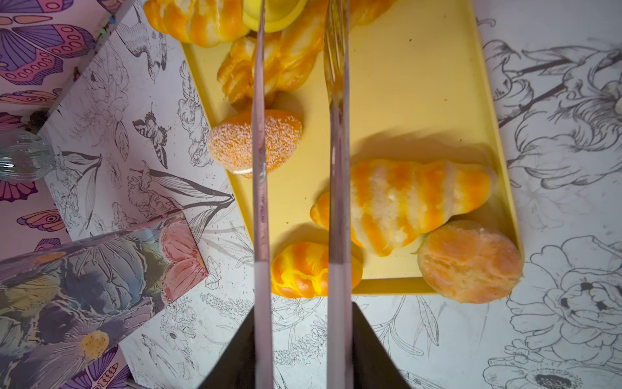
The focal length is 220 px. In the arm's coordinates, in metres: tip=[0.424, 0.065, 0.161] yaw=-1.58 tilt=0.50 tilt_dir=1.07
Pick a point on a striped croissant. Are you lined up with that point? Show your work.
Striped croissant: pixel (405, 196)
Where the gripper would land: (358, 229)
Gap right in the picture ≈ 0.033 m
Gap up in the picture ≈ 0.028 m
Picture right, in the arm's axes = (cos(yaw), sin(yaw)) = (cos(-1.58), sin(-1.58)) = (-0.009, -1.000)
Picture up, in the arm's axes = (-sin(yaw), cos(yaw)) = (1.000, -0.009)
Move = gap right * picture right + gap up * picture up = 0.033 * (-0.009, -1.000) + 0.028 * (1.000, -0.009) = (0.028, -0.033) m
New position = tip + move = (0.424, 0.065) + (0.028, -0.033) = (0.452, 0.032) m
Length of the move = sqrt(0.028^2 + (-0.033)^2) = 0.043 m
Lined up (within 0.02 m)? 0.043 >= 0.02, so no
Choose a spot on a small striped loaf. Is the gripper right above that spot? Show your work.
Small striped loaf: pixel (299, 268)
Where the gripper would land: (358, 229)
Gap right in the picture ≈ -0.062 m
Gap up in the picture ≈ -0.059 m
Picture right, in the arm's axes = (cos(yaw), sin(yaw)) = (cos(-1.58), sin(-1.58)) = (-0.009, -1.000)
Picture up, in the arm's axes = (-sin(yaw), cos(yaw)) = (1.000, -0.009)
Move = gap right * picture right + gap up * picture up = -0.062 * (-0.009, -1.000) + (-0.059) * (1.000, -0.009) = (-0.058, 0.063) m
New position = tip + move = (0.424, 0.065) + (-0.058, 0.063) = (0.366, 0.128) m
Length of the move = sqrt((-0.058)^2 + 0.063^2) = 0.086 m
Lined up (within 0.02 m)? 0.086 >= 0.02, so no
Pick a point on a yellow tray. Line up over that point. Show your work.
Yellow tray: pixel (422, 110)
Where the gripper would land: (358, 229)
Gap right in the picture ≈ 0.038 m
Gap up in the picture ≈ 0.090 m
Picture right, in the arm's axes = (cos(yaw), sin(yaw)) = (cos(-1.58), sin(-1.58)) = (-0.009, -1.000)
Picture up, in the arm's axes = (-sin(yaw), cos(yaw)) = (1.000, -0.009)
Move = gap right * picture right + gap up * picture up = 0.038 * (-0.009, -1.000) + 0.090 * (1.000, -0.009) = (0.090, -0.039) m
New position = tip + move = (0.424, 0.065) + (0.090, -0.039) = (0.514, 0.026) m
Length of the move = sqrt(0.090^2 + (-0.039)^2) = 0.098 m
Lined up already (within 0.02 m)? 0.098 >= 0.02, so no
